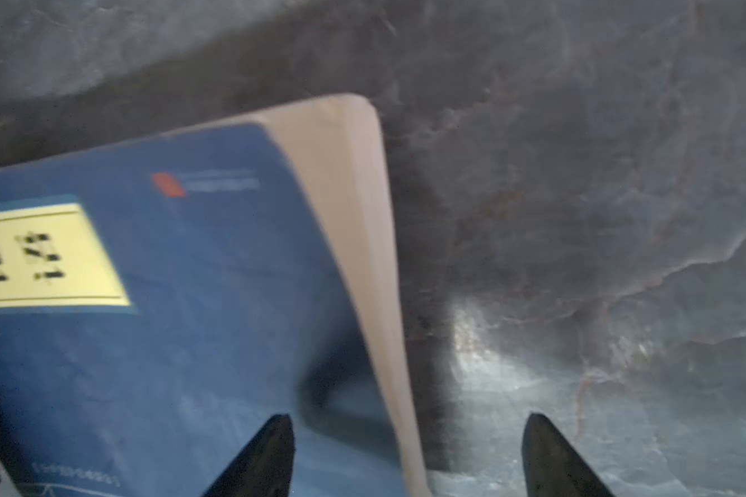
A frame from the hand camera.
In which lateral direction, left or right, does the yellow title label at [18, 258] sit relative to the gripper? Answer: left
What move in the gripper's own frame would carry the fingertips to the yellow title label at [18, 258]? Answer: left: 12.1 cm, up: 2.5 cm, forward: 4.1 cm
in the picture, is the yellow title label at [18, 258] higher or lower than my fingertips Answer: higher
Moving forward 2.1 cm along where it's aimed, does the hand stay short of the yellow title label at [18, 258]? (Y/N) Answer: Y
